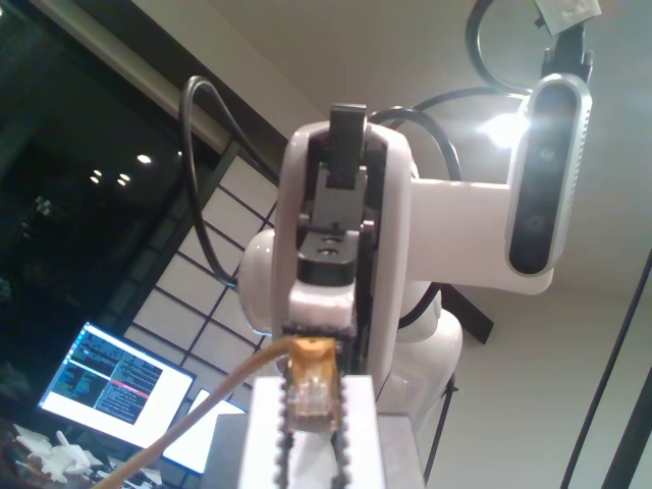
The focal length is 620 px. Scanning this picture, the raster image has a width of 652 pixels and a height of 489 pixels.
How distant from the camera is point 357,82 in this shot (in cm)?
314.3

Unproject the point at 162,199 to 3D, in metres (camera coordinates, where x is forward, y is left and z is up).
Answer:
(3.421, 0.905, 0.274)

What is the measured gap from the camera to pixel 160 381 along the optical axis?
2644 millimetres

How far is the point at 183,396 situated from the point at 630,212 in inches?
91.05

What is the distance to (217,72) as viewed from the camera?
126.11 inches

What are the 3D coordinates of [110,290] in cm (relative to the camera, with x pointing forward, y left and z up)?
(322.3, 111.8, -21.5)

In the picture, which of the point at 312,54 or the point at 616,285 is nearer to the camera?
the point at 312,54

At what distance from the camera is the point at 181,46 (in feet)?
10.188

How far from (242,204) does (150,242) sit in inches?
25.50

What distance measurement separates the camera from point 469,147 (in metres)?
3.192

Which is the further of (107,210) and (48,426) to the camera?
(107,210)

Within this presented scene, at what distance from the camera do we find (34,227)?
10.121ft

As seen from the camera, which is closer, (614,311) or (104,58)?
(104,58)

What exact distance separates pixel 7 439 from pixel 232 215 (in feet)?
6.984

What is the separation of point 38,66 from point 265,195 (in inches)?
55.32

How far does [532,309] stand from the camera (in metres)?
4.025

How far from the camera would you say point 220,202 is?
3.703m

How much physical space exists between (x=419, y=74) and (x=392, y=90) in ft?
0.686

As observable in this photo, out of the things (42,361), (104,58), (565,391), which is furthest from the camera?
(565,391)

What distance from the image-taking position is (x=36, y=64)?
3.158 m

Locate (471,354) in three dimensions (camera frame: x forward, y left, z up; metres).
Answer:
(4.087, -0.943, -0.688)

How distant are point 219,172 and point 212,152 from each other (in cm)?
16.2

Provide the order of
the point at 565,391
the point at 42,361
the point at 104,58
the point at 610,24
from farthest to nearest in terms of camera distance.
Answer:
the point at 565,391 > the point at 104,58 > the point at 42,361 > the point at 610,24
